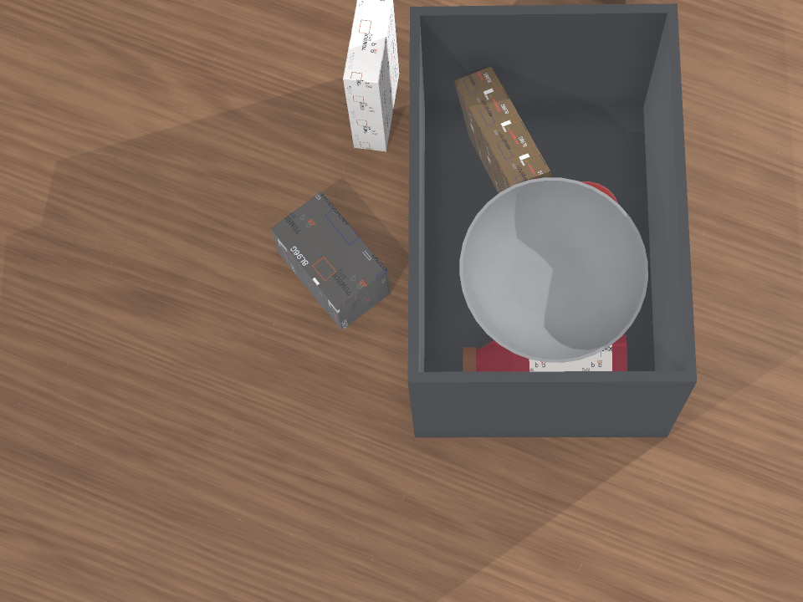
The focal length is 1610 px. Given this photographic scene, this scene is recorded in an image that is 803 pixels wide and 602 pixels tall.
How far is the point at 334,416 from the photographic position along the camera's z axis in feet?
5.486

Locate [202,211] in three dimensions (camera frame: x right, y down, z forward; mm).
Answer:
(-216, -98, 1748)

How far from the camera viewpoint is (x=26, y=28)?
1.824 metres

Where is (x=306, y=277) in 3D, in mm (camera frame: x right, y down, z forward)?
(-98, -25, 1665)

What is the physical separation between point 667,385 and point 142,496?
0.558 meters

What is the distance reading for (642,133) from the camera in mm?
1755

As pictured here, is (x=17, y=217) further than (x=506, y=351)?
Yes

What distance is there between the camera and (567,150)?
1751 mm

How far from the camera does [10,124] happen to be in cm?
178.8

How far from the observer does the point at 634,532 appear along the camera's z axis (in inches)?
63.94

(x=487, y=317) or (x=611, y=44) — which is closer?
(x=487, y=317)

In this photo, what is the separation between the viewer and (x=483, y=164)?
1.750 meters

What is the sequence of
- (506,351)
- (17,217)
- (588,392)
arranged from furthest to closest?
(17,217), (506,351), (588,392)

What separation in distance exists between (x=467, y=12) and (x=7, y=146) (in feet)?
1.827

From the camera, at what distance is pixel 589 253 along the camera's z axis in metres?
1.555

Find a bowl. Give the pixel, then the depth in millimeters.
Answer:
(554,270), 1551 millimeters

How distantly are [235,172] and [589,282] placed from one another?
43.7 cm

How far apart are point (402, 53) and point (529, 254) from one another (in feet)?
1.177
